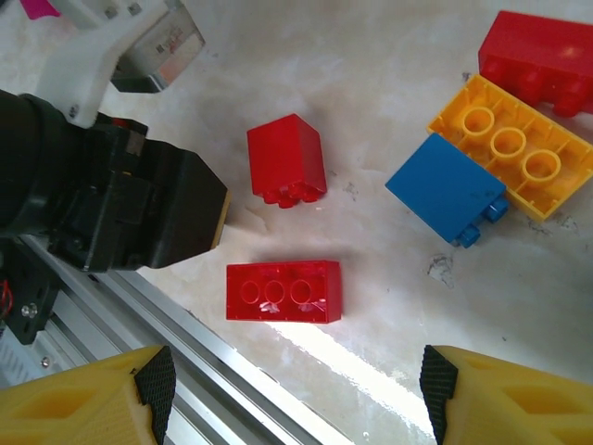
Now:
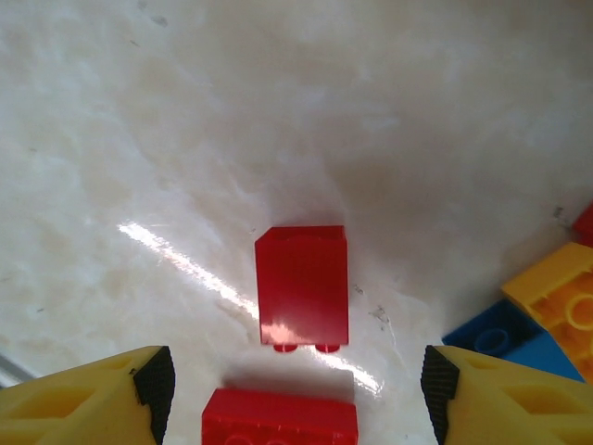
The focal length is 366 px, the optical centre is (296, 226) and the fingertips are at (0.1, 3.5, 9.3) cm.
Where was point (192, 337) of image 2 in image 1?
[232, 235]
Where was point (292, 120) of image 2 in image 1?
[283, 81]
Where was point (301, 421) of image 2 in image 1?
[291, 264]
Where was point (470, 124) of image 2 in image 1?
[389, 44]
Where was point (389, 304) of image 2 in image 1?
[356, 179]
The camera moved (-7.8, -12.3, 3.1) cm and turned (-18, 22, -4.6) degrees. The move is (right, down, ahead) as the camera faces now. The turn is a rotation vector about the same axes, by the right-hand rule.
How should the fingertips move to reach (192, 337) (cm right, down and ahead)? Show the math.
In image 1: (232, 235)
Lens distortion: small
Corrected for the turn = (232, 235) rotated by (18, -22, 4.6) degrees = (64, 94)
Parallax in y = 94 - 337 = -243 px
Pixels from centre = 94 - 226 = -132 px
Depth = (focal length * move down - pixels from centre * move ahead) / parallax = (366 * (-12.3) - (-132) * 3.1) / (-243) = (-4501.8 - (-409.2)) / (-243) = -4092.6 / (-243) = 16.8 cm
Right of the camera = (x - centre x) * depth / focal length = (192 - 296) * 16.8 / 366 = -4.8 cm
Down from the camera = (y - centre y) * depth / focal length = (337 - 226) * 16.8 / 366 = 5.1 cm
From the fingertips = (right, down, depth) - fingertips = (-4.8, 5.1, 16.8) - (0.1, 3.5, 9.3) = (-4.9, 1.6, 7.5) cm
If I closed now, would that point be between the fingertips? no
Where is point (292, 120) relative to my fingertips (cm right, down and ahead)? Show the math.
In image 1: (283, 81)
Lens distortion: small
Corrected for the turn = (283, 81) rotated by (18, -22, 4.6) degrees = (133, -111)
Parallax in y = -111 - 120 = -231 px
Pixels from centre = -111 - 226 = -337 px
Depth = (focal length * move down - pixels from centre * move ahead) / parallax = (366 * (-12.3) - (-337) * 3.1) / (-231) = (-4501.8 - (-1044.7)) / (-231) = -3457.1 / (-231) = 15.0 cm
Right of the camera = (x - centre x) * depth / focal length = (292 - 296) * 15.0 / 366 = -0.2 cm
Down from the camera = (y - centre y) * depth / focal length = (120 - 226) * 15.0 / 366 = -4.3 cm
From the fingertips = (right, down, depth) - fingertips = (-0.2, -4.3, 15.0) - (0.1, 3.5, 9.3) = (-0.3, -7.8, 5.7) cm
If I closed now, would that point be between the fingertips? no
